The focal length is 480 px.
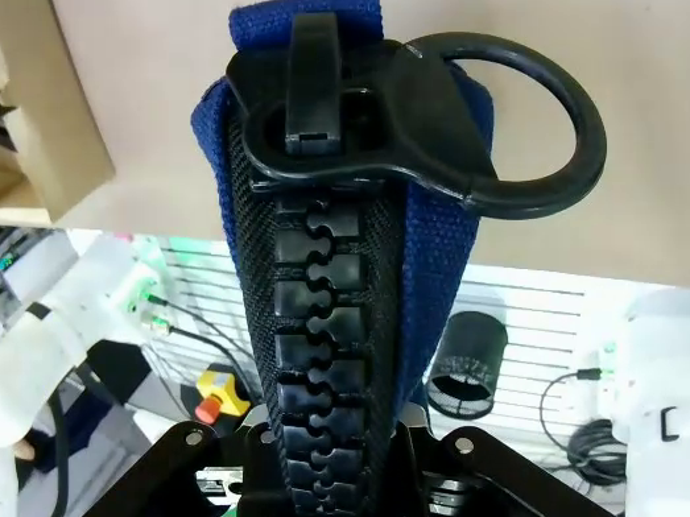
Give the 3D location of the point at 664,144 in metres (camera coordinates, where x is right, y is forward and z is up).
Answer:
(0.185, 0.231, 0.065)

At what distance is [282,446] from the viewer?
77 mm

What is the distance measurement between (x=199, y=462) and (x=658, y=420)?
1.323 feet

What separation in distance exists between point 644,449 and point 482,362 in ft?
0.684

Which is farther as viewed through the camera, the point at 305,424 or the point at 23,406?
the point at 23,406

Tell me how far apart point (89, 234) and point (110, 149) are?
1.293 feet

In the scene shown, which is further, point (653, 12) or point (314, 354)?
point (653, 12)

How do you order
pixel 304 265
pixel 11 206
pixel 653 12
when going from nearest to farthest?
pixel 304 265
pixel 653 12
pixel 11 206

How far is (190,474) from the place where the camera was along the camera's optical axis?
9.4 cm

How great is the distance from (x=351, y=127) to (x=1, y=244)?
2385 millimetres

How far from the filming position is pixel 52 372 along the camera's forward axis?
58.0cm

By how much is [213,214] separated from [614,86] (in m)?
0.322

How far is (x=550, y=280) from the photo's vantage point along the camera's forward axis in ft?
1.565

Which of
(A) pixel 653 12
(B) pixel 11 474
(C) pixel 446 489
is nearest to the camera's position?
(C) pixel 446 489

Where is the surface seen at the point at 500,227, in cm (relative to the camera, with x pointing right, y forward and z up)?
(10.4, 31.0, 2.1)

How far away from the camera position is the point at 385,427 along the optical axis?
0.254 ft

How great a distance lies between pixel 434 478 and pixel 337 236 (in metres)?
0.059

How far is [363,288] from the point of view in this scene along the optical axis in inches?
2.75

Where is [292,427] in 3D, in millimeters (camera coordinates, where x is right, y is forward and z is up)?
(-8, 74, -27)

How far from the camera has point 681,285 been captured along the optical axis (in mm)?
278

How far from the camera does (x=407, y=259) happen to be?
7.5 centimetres

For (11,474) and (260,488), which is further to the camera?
(11,474)

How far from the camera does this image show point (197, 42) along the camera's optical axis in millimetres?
302
